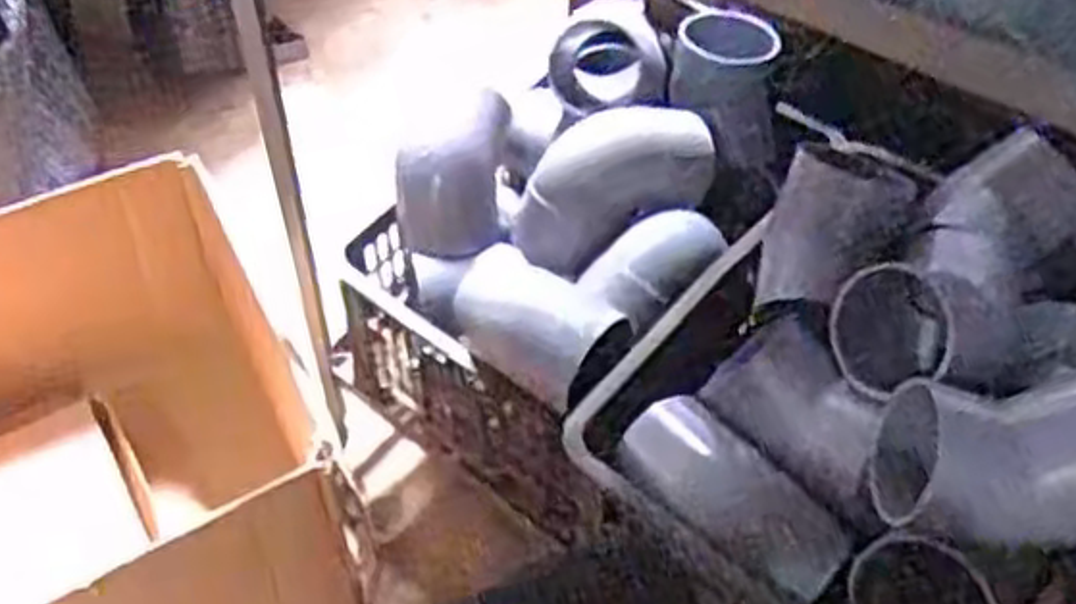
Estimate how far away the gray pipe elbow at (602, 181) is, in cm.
112.6
